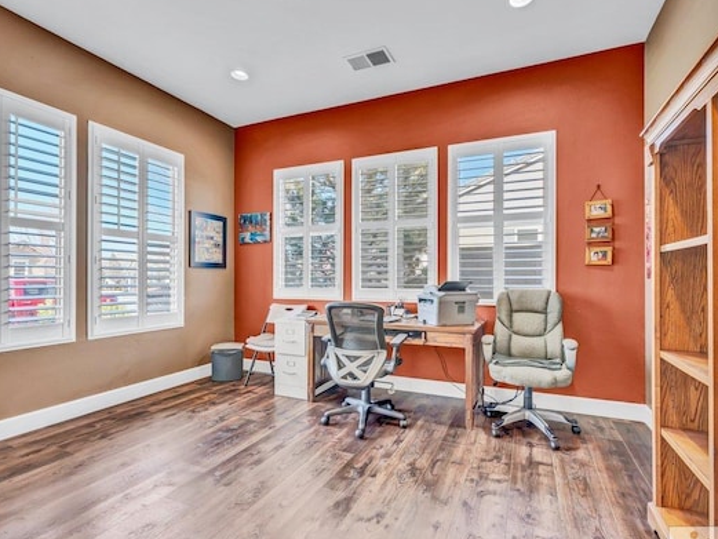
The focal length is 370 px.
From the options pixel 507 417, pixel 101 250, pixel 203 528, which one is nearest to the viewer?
pixel 203 528

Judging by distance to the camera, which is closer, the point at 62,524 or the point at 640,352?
the point at 62,524

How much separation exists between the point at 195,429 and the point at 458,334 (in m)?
2.15

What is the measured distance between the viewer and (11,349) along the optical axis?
2748 millimetres

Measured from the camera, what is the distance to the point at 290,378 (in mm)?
3692

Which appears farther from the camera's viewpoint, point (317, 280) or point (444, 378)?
point (317, 280)

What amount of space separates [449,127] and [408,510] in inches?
128

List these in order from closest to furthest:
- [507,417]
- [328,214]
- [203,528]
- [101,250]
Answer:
[203,528], [507,417], [101,250], [328,214]

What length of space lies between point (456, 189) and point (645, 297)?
5.98 feet

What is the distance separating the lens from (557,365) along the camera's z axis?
276 cm

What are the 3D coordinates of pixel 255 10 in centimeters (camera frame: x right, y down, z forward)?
(-73, -186, 272)

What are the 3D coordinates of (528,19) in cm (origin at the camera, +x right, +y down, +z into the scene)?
(126, -185, 274)

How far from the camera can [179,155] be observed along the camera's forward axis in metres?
4.09

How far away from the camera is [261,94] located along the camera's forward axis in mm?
3943

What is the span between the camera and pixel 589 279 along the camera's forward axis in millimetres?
3126

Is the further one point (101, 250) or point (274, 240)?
point (274, 240)

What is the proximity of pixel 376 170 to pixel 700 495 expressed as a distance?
11.3 feet

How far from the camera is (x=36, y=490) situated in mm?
2088

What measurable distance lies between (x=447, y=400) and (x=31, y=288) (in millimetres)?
3518

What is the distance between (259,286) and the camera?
4.67 metres

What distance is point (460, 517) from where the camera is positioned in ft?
5.95

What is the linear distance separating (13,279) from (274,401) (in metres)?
2.20

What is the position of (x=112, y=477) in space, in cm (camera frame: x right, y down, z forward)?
(-143, 121, 221)
